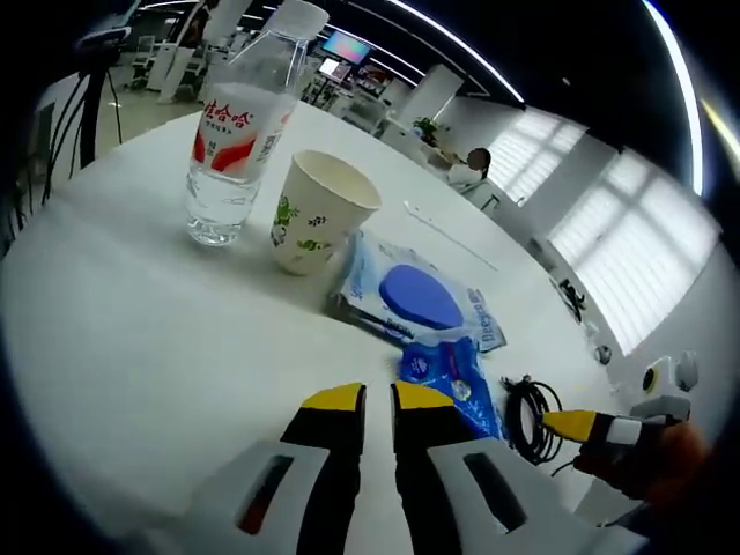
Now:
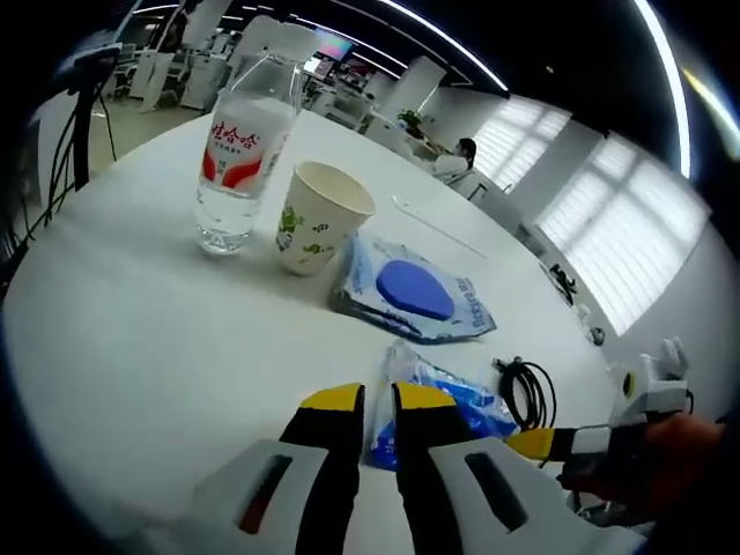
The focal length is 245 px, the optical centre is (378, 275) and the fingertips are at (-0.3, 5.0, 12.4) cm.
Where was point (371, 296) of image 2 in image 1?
[372, 302]
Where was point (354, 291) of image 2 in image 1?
[353, 296]
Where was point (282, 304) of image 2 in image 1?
[275, 305]
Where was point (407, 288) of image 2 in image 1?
[413, 296]
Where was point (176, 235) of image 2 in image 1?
[167, 222]
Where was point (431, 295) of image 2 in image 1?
[439, 305]
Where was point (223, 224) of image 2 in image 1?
[212, 211]
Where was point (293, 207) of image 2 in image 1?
[288, 197]
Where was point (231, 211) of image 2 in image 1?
[221, 196]
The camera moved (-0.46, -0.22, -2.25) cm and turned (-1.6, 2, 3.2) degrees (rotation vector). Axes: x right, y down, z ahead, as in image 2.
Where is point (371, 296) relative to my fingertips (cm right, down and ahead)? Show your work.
Same point in image 1: (372, 302)
Lens distortion: small
Without the rotation = (372, 302) rotated by (1.6, -2, -3.2) degrees = (365, 296)
Disparity in x = 365 - 371 = -6 px, too small to triangulate
Estimated depth ≈ 22.6 cm
Right of the camera = (x - centre x) · depth / focal length = (371 - 378) · 22.6 / 245 = -0.6 cm
Down from the camera = (y - centre y) · depth / focal length = (296 - 275) · 22.6 / 245 = 1.9 cm
From the fingertips = (right, down, depth) - fingertips = (-0.6, 1.9, 22.6) - (-0.3, 5.0, 12.4) = (-0.3, -3.1, 10.2) cm
Between the fingers? no
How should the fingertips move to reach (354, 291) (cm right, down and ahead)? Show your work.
Same point in image 1: (353, 296)
Lens distortion: small
Without the rotation = (353, 296) rotated by (1.6, -2, -3.2) degrees = (345, 291)
Disparity in x = 345 - 354 = -9 px, too small to triangulate
Estimated depth ≈ 21.0 cm
Right of the camera = (x - centre x) · depth / focal length = (354 - 378) · 21.0 / 245 = -2.1 cm
Down from the camera = (y - centre y) · depth / focal length = (291 - 275) · 21.0 / 245 = 1.4 cm
From the fingertips = (right, down, depth) - fingertips = (-2.1, 1.4, 21.0) - (-0.3, 5.0, 12.4) = (-1.8, -3.6, 8.6) cm
Between the fingers? no
